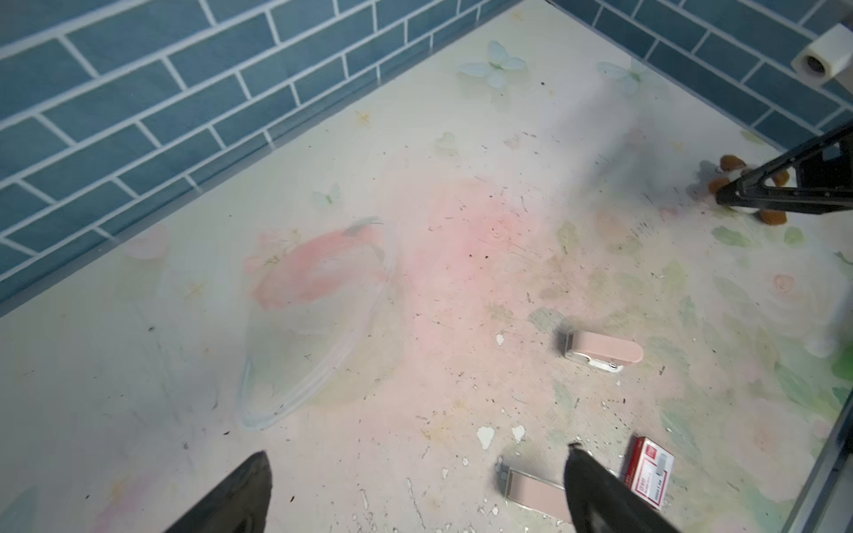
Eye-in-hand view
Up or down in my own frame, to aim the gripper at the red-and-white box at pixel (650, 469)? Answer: down
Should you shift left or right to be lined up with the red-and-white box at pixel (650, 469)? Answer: right
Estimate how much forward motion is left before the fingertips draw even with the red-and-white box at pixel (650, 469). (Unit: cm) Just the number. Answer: 12.8
